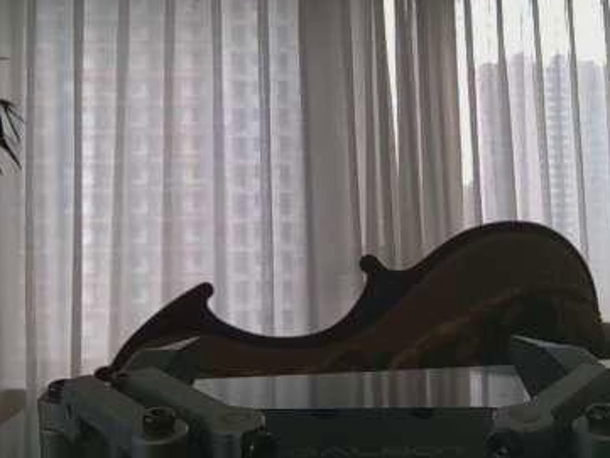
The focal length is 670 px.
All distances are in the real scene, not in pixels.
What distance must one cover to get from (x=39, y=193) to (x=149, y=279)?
1.855 ft

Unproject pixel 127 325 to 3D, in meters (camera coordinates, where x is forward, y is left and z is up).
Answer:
(2.703, 0.711, -0.384)

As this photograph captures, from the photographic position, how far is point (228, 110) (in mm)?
2804

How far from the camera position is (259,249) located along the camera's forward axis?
2796 mm

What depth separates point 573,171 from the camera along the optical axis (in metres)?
2.978

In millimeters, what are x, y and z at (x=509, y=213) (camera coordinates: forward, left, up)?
(2931, -907, 69)

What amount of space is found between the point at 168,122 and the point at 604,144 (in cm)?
196.0

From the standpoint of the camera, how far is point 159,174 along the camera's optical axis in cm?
276.2

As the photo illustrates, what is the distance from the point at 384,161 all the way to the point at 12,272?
1.596 metres

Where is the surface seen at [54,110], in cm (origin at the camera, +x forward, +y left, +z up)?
(273.4, 102.8, 48.8)

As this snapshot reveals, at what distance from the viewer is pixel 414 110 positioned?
2908 mm

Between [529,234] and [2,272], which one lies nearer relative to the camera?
[529,234]

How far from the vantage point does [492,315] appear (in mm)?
2019

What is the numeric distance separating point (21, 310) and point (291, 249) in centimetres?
111.0

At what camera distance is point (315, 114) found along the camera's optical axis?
2.848 metres

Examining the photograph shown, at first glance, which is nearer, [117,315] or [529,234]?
[529,234]

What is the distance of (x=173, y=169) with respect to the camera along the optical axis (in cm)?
276.8

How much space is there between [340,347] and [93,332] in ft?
3.629

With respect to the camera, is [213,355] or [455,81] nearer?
[213,355]

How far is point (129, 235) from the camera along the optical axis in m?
2.740

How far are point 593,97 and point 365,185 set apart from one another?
45.71 inches
